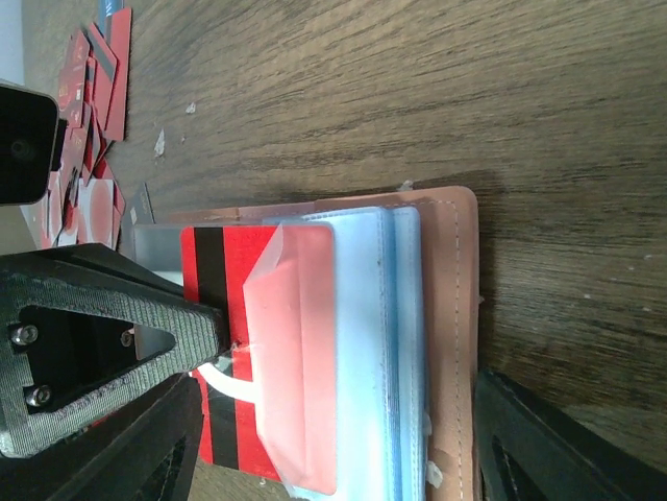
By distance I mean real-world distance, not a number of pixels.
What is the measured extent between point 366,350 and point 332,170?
2.34 inches

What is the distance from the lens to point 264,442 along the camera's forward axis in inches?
5.05

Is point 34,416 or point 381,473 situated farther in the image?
point 34,416

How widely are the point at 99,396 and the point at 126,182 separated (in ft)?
0.609

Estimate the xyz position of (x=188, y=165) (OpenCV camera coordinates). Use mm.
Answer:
(-74, -44, 209)

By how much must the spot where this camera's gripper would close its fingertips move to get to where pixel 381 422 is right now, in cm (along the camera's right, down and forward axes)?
(1.1, 1.0, 0.9)

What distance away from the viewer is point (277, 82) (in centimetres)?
15.3

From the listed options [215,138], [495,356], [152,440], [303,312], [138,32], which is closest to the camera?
[152,440]

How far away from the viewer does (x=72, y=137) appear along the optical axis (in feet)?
1.153

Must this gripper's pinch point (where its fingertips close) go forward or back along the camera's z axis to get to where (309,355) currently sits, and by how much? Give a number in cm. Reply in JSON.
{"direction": "forward", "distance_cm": 2.4}

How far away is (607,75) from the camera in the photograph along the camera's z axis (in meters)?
0.078

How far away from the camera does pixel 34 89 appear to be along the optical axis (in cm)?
51.7

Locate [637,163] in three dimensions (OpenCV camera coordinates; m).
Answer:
(0.057, -0.016, 0.075)

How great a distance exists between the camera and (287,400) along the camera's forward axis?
4.86 inches

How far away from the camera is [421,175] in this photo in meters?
0.109

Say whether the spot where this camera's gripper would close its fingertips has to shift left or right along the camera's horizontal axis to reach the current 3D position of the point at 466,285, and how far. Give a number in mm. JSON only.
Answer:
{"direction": "right", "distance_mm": 30}

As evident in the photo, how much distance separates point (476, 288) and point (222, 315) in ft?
0.265

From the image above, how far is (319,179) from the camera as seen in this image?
0.453 ft

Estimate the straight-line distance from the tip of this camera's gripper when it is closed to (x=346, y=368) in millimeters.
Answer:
16

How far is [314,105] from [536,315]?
9.6 cm

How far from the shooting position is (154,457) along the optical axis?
0.073m

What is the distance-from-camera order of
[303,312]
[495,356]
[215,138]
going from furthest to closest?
[215,138], [303,312], [495,356]

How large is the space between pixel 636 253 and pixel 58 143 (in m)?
0.200

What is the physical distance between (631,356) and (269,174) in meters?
0.126

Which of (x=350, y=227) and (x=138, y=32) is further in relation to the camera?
(x=138, y=32)

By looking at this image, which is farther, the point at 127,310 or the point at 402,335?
the point at 127,310

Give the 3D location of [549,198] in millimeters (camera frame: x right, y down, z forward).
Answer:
(47, -11, 86)
